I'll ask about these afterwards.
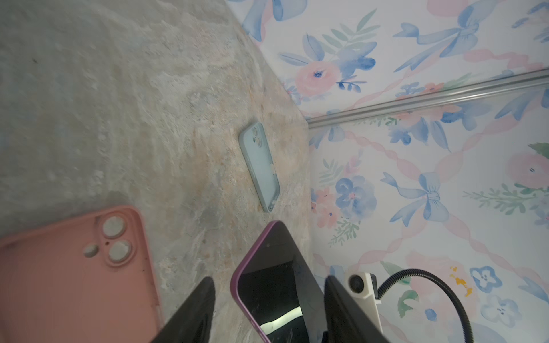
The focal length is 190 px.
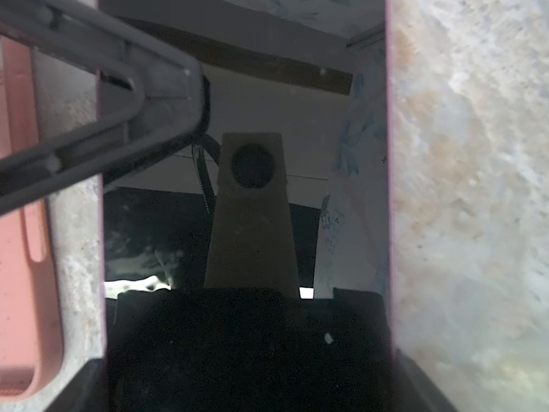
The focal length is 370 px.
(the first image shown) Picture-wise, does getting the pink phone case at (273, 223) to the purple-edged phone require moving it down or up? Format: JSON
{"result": "down"}
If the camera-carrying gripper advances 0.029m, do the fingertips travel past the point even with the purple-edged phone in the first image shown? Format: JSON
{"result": false}
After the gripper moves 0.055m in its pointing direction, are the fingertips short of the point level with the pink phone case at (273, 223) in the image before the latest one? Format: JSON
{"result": true}
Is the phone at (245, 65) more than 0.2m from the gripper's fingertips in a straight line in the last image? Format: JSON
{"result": false}
